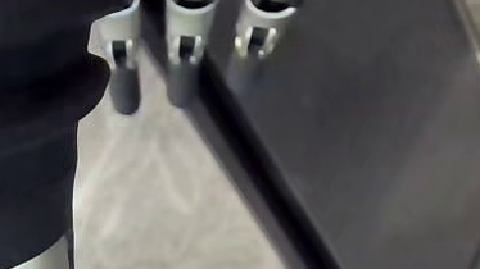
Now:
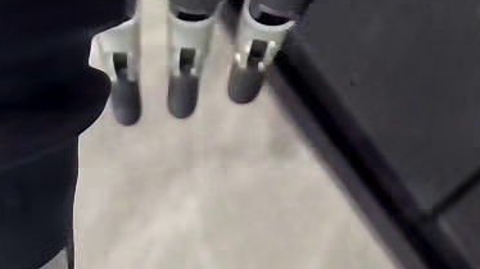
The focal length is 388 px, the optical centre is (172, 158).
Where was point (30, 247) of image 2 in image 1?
on the gripper
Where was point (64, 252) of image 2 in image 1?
on the gripper
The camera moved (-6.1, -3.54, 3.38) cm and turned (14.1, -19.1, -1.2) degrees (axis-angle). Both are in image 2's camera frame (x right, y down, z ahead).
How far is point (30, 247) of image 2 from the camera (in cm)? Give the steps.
Match in image 1: it moves with the camera, so can't triangulate
Depth ≈ 6.3 cm
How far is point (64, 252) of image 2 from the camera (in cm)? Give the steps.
Match in image 1: it moves with the camera, so can't triangulate
Depth ≈ 7.1 cm
